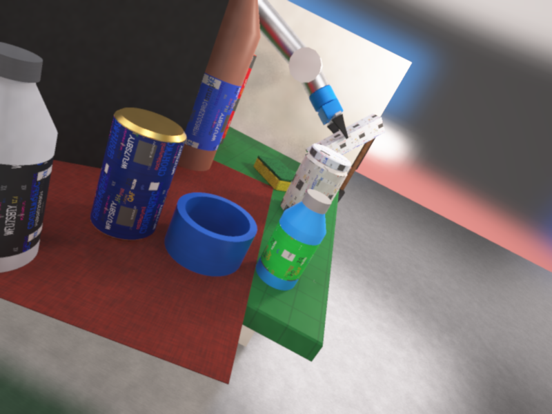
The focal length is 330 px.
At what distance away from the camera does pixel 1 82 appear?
0.644ft

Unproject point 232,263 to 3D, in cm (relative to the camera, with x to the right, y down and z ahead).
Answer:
(-4.7, 6.1, 35.1)

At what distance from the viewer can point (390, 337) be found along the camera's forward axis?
5.600ft

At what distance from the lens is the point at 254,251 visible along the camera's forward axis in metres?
0.42

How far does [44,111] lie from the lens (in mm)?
220

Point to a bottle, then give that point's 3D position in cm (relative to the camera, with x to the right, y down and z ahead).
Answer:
(294,241), at (2.0, 3.8, 35.1)

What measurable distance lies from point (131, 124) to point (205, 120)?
243mm

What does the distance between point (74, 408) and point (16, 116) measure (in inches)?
37.15

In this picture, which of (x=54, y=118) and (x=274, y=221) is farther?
(x=274, y=221)

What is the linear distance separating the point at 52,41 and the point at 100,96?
0.07 metres

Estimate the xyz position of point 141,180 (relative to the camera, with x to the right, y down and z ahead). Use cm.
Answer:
(-12.4, -2.5, 30.2)

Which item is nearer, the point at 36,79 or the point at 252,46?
the point at 36,79

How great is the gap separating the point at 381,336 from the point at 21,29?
5.886 feet

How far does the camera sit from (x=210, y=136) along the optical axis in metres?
0.54

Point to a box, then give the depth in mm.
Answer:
[354, 134], 779 mm

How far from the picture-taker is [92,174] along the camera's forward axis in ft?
1.35

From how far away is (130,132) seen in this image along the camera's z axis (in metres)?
0.28

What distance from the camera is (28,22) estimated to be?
32.4cm

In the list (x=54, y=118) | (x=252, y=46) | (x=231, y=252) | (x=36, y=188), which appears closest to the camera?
(x=36, y=188)

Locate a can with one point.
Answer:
(136, 174)
